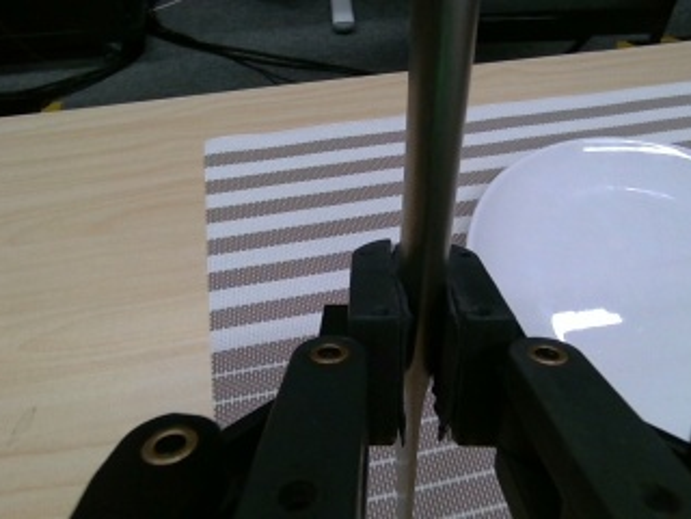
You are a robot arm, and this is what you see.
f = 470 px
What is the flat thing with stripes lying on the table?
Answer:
It is a woven-looking placemat.
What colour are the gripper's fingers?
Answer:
Black
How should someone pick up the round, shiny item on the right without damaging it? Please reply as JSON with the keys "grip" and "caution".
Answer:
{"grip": "hold it gently by the rim and keep it level", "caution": "it may be breakable, so avoid squeezing hard or dropping it"}
What is the depth value of the spot at <258, 137> (cm)?
Answer:
30.8 cm
What's the camera's distance to the striped placemat near <294, 228> (cm)?
Answer:
26.4 cm
depth of the utensil handle near <435, 130>
Answer in cm.
Answer:
6.8 cm
Give the depth of the plate near <653, 269> relative to the camera. Answer in cm.
Answer:
23.3 cm
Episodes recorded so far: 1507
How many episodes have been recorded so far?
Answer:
1507 episodes
